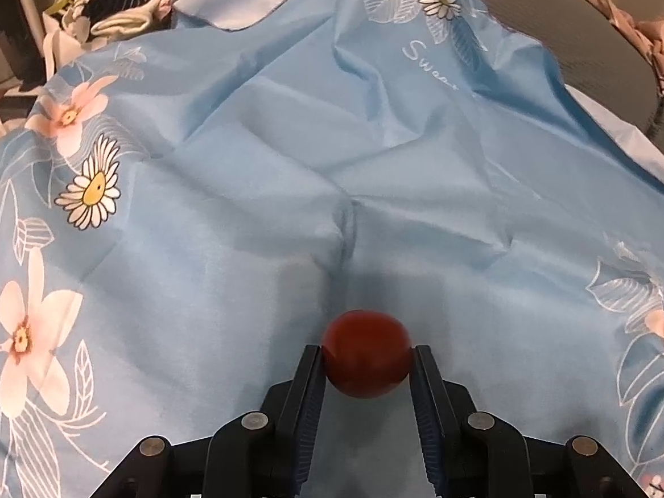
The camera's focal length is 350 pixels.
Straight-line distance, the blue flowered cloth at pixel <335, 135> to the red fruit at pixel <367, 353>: 20.0 cm.
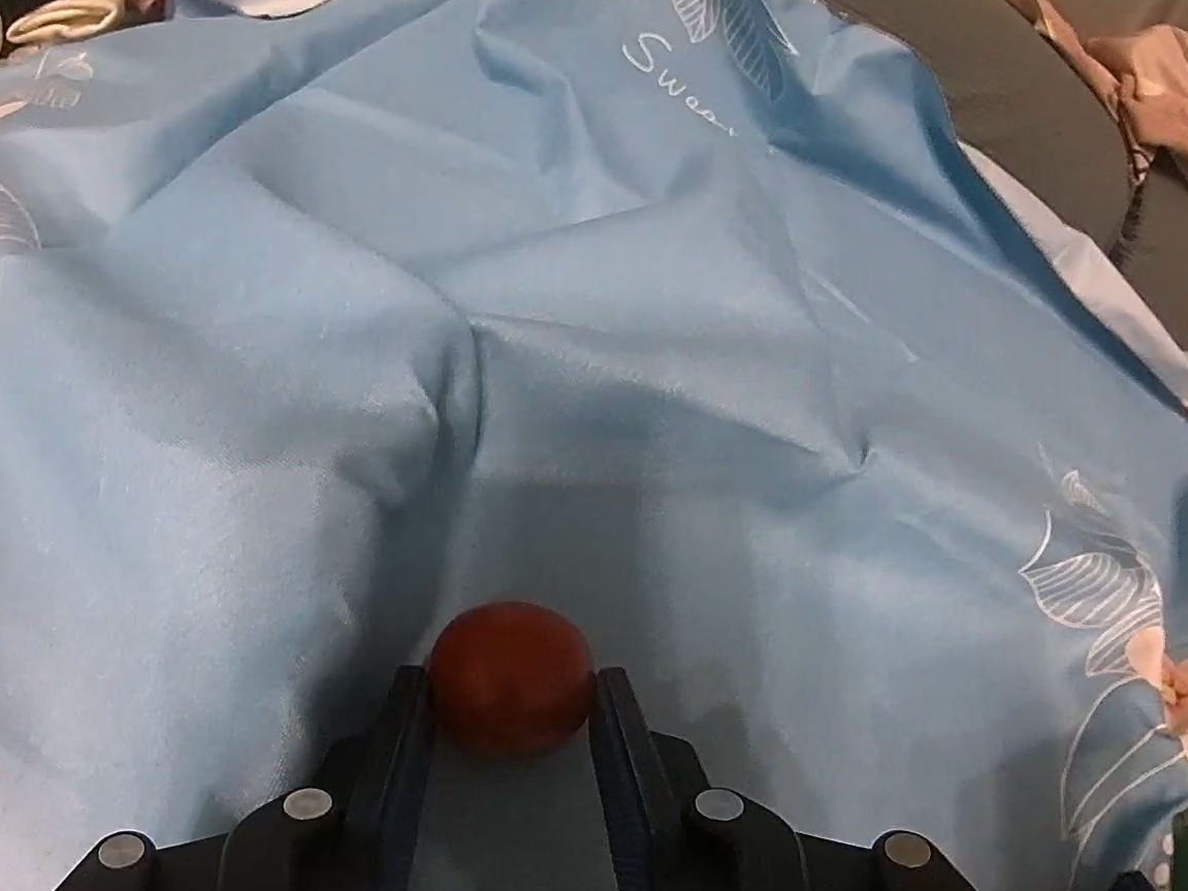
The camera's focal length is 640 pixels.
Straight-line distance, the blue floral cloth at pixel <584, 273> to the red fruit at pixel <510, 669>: 11.1 cm.
